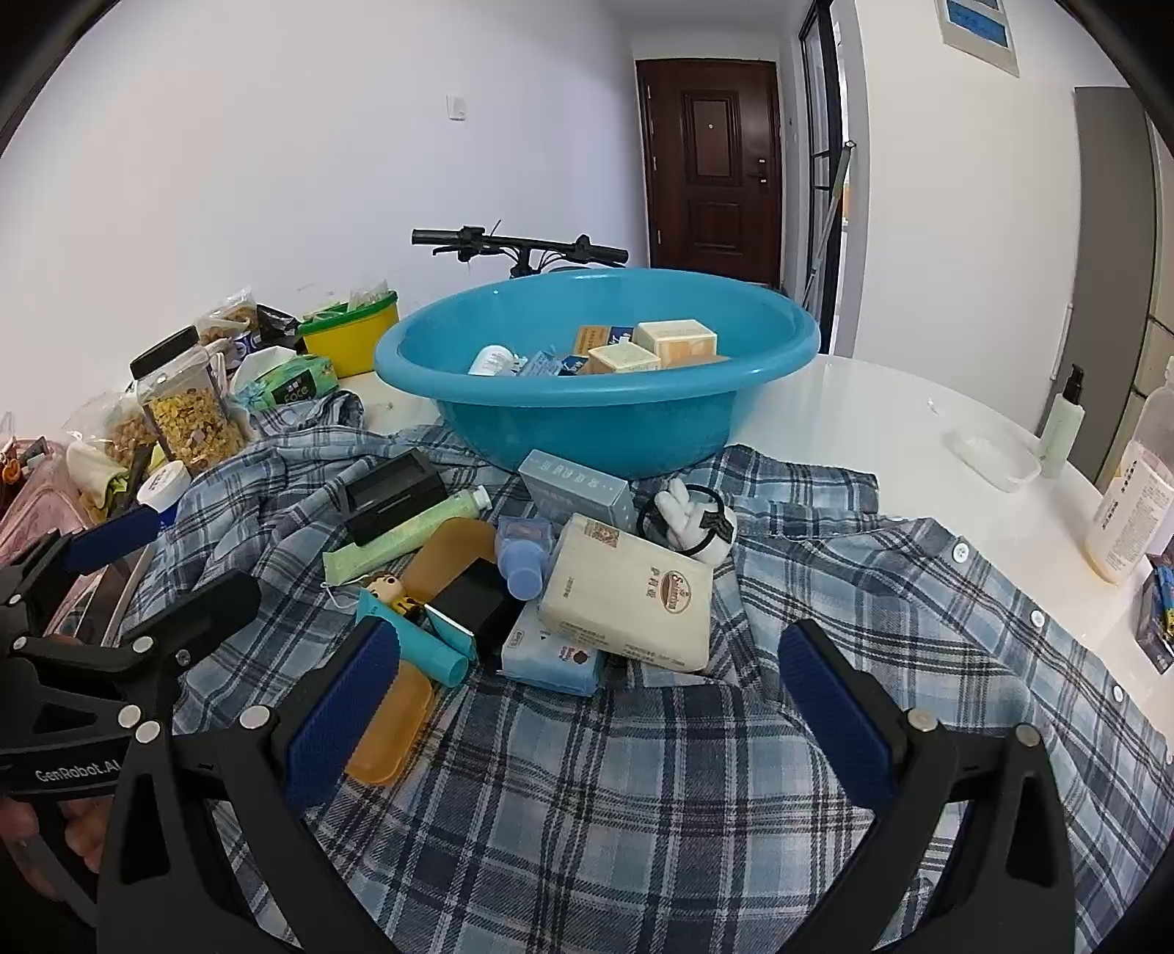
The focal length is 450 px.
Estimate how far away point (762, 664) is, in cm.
18.7
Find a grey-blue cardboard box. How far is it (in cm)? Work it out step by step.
Pixel: (580, 489)
Endpoints: (523, 480), (635, 520)
Size in the image = sqrt((635 - 523)**2 + (520 - 480)**2) = 119 px
True size ~ 6.7 cm
Distance = focal length * true size / size in the image = 450 * 6.7 / 119 = 25.3 cm
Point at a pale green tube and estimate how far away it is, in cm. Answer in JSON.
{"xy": [404, 533], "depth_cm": 26.3}
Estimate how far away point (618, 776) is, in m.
0.154
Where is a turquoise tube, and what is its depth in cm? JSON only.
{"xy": [419, 639], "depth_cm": 19.6}
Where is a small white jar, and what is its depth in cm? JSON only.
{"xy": [492, 360], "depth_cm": 39.7}
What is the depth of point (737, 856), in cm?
11.6
